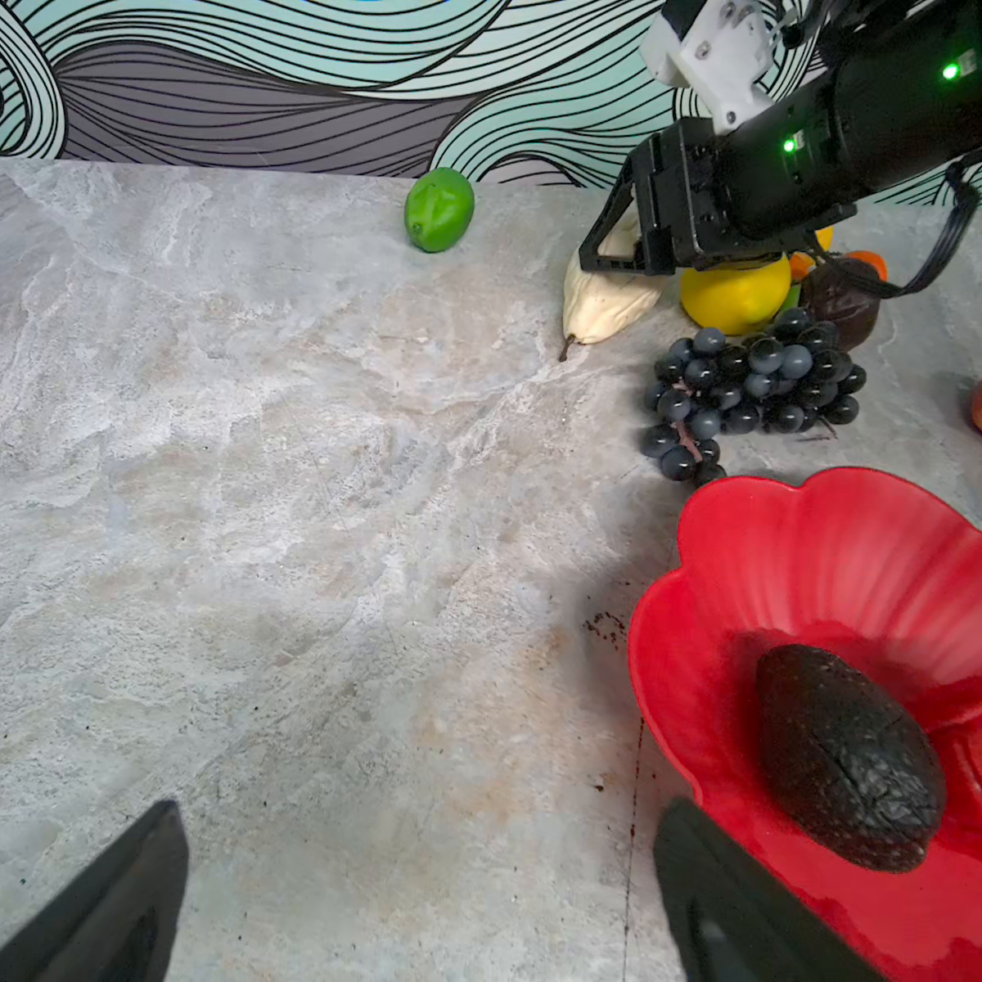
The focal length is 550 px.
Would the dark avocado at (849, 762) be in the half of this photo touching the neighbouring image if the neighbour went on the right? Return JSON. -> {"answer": "yes"}
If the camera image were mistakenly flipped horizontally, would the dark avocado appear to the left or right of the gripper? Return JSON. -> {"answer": "left"}
